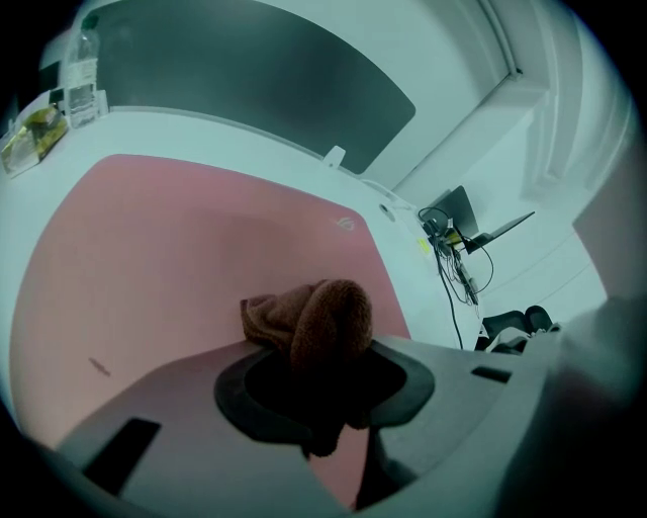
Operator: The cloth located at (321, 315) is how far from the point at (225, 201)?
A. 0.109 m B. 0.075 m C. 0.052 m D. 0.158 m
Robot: D
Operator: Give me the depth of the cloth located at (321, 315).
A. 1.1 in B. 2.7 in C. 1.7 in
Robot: B
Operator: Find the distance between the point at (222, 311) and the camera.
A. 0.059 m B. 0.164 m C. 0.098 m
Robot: C
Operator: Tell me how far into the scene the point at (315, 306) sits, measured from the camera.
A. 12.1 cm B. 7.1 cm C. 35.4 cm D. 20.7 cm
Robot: B
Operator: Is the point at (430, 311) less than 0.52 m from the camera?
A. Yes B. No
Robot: A
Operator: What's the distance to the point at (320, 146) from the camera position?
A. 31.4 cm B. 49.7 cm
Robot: A
